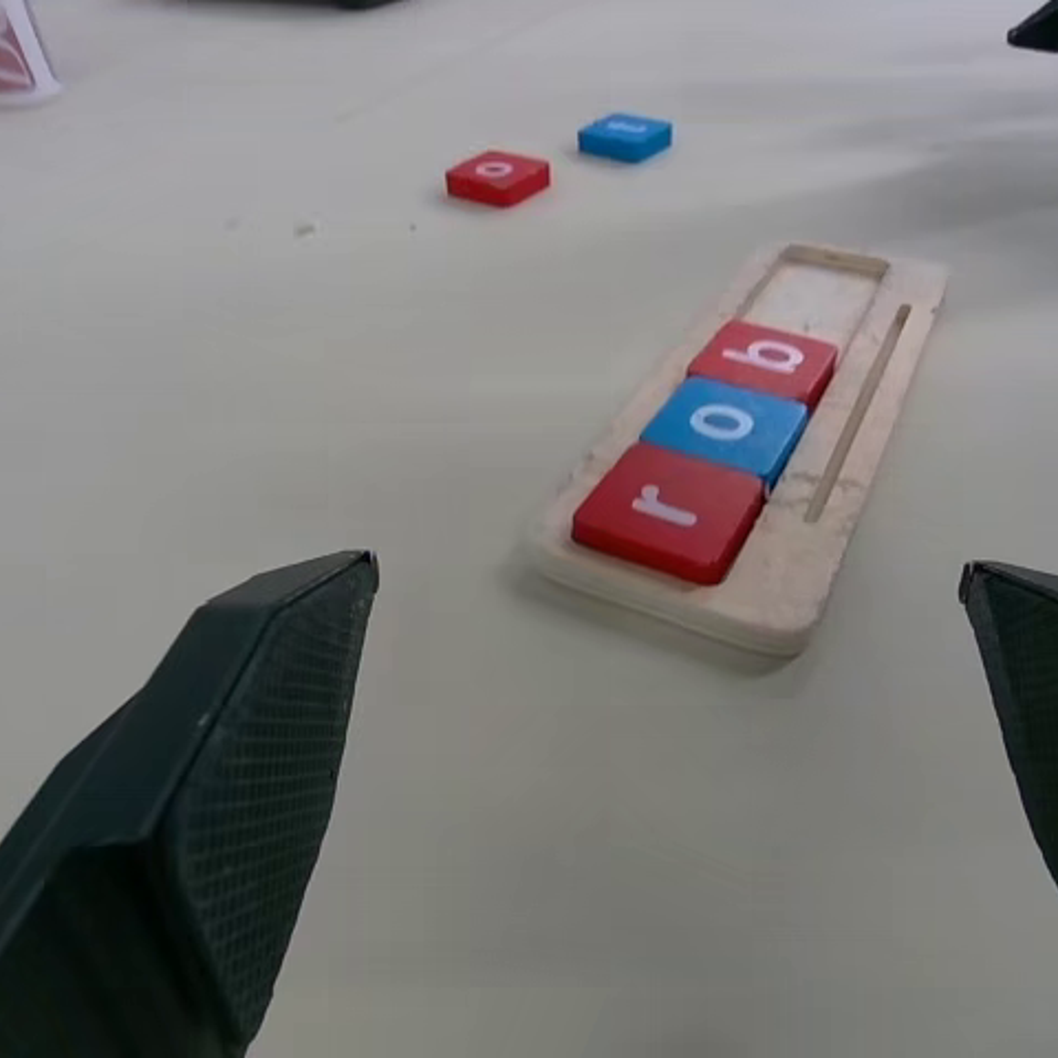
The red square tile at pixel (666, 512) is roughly 1.3 in across.
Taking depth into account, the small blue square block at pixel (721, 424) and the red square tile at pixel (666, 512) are 1.4 in apart.
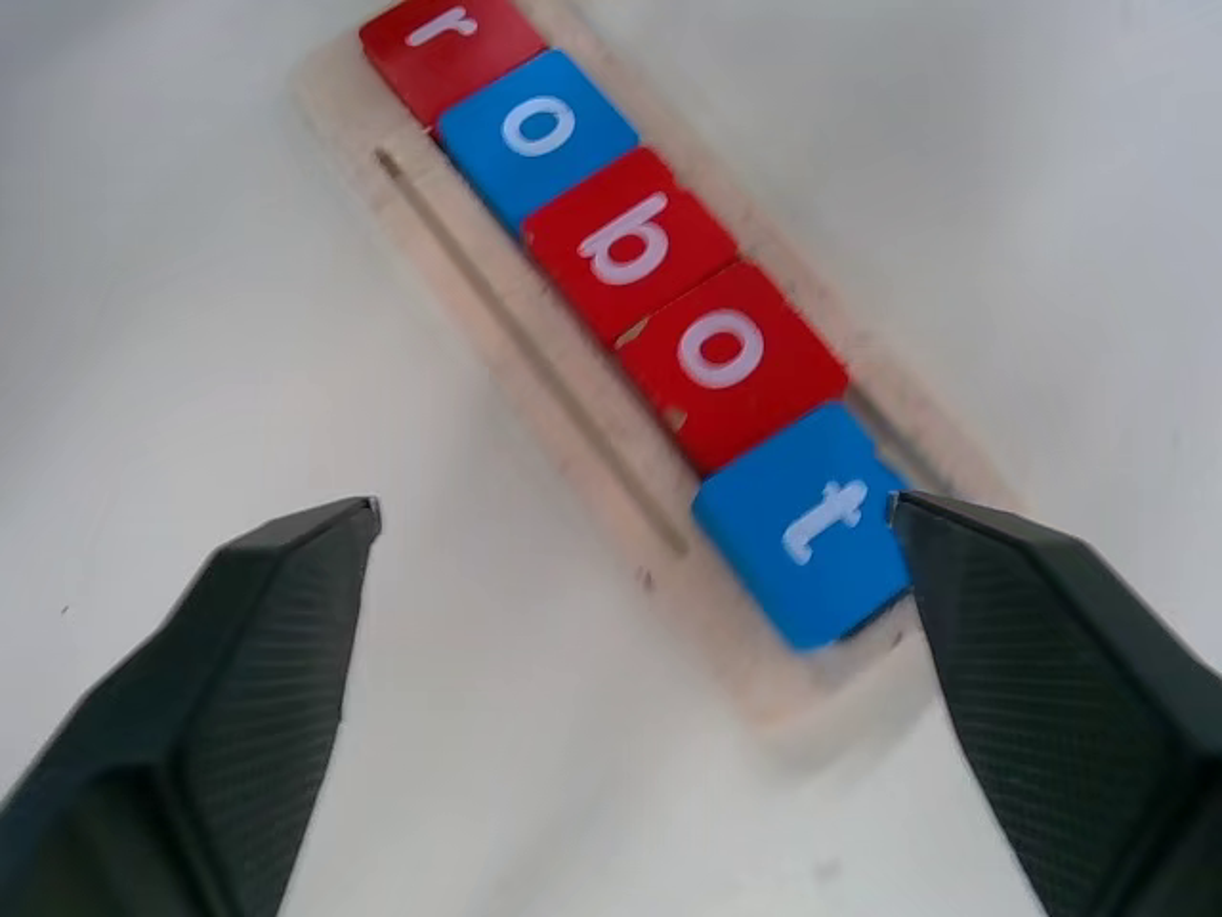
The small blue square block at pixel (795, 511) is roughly 1.3 in across.
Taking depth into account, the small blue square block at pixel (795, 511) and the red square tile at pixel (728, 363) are 1.2 in apart.
